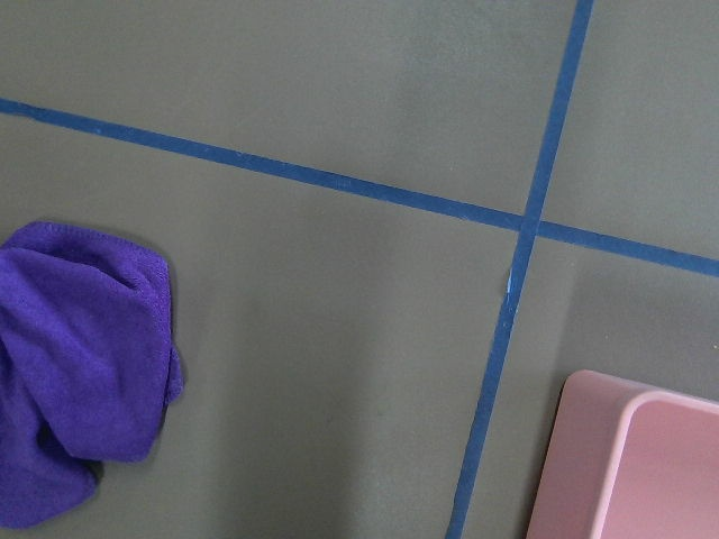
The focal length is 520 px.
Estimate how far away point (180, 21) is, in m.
0.342
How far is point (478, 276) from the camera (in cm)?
32.8
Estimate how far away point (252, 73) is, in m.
0.338
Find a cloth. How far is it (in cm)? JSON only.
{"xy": [91, 375], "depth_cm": 32.6}
